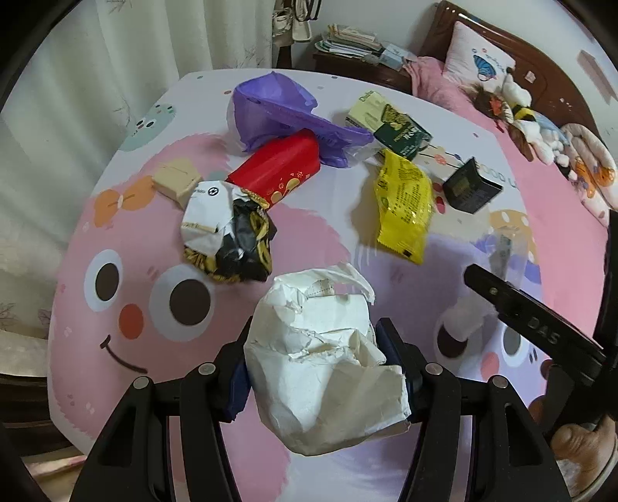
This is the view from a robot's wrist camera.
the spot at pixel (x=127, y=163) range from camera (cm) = 26.4
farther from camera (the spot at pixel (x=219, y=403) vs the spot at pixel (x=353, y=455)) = spot at pixel (x=353, y=455)
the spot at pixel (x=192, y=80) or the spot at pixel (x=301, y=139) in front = spot at pixel (x=301, y=139)
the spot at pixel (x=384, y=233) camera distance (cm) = 23.3
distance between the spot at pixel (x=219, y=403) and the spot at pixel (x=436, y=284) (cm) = 24.0
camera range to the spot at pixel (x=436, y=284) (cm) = 23.9
